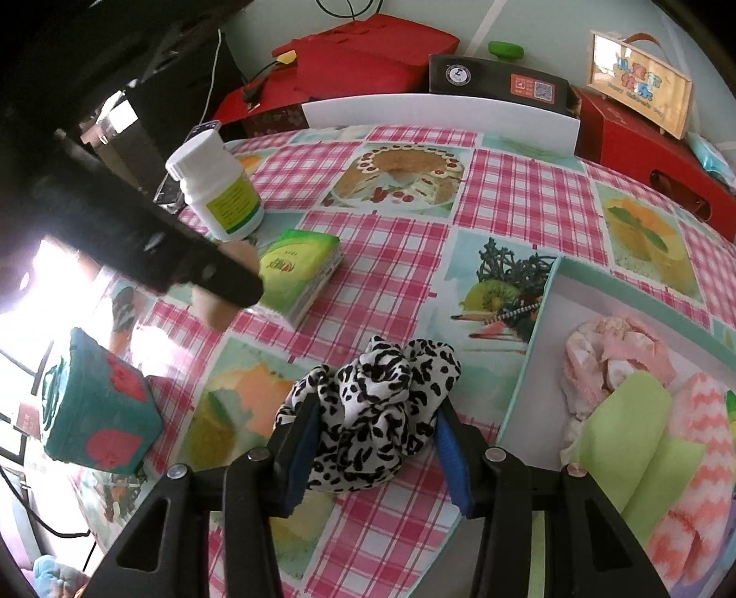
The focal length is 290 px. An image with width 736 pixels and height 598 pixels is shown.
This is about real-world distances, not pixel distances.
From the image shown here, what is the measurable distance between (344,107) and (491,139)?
0.745 feet

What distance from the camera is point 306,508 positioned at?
0.359ft

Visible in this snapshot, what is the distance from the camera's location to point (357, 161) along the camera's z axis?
0.882 feet

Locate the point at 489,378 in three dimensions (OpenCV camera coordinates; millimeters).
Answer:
(61, 39, 130)

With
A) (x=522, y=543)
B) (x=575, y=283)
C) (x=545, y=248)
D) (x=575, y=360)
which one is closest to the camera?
(x=522, y=543)

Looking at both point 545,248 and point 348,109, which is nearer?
point 545,248

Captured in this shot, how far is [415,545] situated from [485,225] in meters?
0.200

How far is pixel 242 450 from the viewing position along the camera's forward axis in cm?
13.2

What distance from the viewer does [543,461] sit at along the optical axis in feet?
0.320

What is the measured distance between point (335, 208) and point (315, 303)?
0.311 feet

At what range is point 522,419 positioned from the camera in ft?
0.366

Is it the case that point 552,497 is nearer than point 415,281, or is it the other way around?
point 552,497

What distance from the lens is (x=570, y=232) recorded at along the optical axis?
170mm

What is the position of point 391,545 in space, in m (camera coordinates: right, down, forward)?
(0.010, 0.111, 0.093)

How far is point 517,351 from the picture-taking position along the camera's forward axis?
0.134m

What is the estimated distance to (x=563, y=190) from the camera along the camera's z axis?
0.196 metres

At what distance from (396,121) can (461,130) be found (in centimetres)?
11.2
